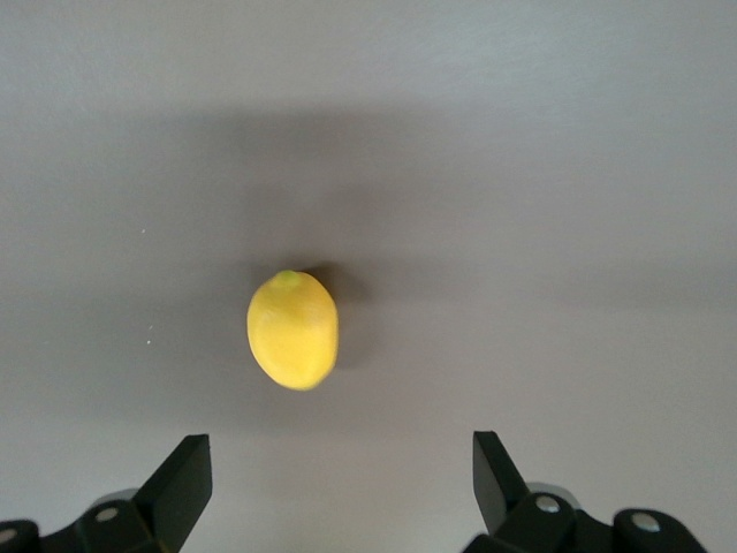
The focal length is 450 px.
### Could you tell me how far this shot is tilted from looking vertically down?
22°

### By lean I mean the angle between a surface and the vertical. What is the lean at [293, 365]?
86°

